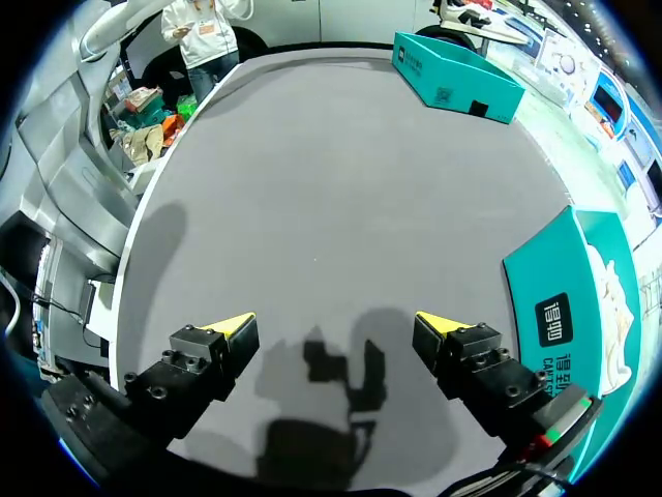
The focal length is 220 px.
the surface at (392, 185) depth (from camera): 31 cm
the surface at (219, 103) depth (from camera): 49 cm
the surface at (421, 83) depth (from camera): 43 cm
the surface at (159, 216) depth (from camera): 30 cm
